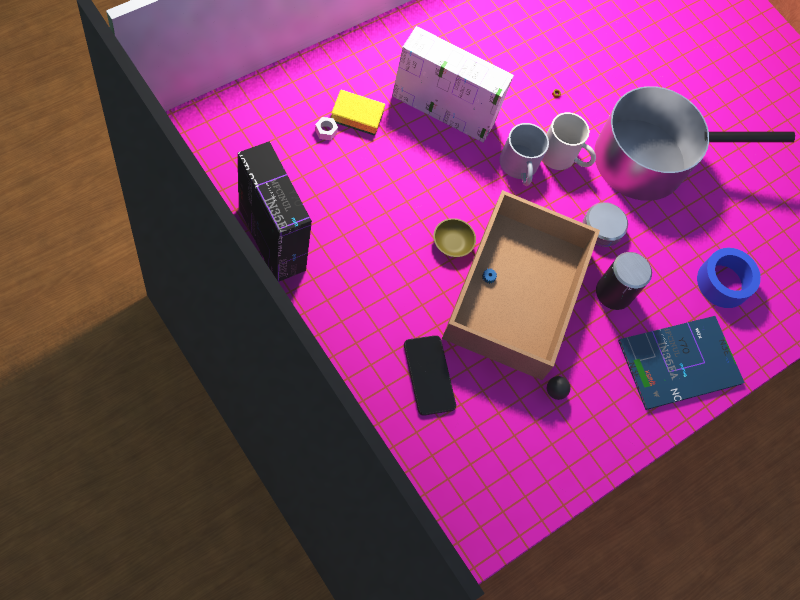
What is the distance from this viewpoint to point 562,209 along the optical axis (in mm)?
1979

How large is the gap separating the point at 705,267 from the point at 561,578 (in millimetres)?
973

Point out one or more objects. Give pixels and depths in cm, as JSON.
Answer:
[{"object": "pot", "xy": [659, 142], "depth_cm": 207.1}, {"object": "nut", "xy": [327, 123], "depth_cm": 197.2}]

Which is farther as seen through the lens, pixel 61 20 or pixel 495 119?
pixel 61 20

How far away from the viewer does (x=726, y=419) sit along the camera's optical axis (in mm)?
2734

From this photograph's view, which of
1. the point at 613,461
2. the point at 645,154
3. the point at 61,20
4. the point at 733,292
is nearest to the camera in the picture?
the point at 613,461

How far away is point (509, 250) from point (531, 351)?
20.9 centimetres

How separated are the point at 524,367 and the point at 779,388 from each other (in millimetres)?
1302

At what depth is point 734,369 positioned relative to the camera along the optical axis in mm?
1880

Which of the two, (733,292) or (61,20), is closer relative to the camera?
(733,292)

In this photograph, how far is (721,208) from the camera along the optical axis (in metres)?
2.032

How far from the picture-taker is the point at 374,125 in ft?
6.433

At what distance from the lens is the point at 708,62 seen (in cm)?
218.0

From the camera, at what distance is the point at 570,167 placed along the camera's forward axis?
2021mm

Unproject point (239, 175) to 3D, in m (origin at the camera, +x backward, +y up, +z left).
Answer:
(-1.758, 0.220, 0.284)

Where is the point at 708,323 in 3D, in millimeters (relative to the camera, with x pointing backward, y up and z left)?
(-1911, -45, -593)

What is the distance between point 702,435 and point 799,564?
40.5cm

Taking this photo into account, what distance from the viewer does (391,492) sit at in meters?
1.378
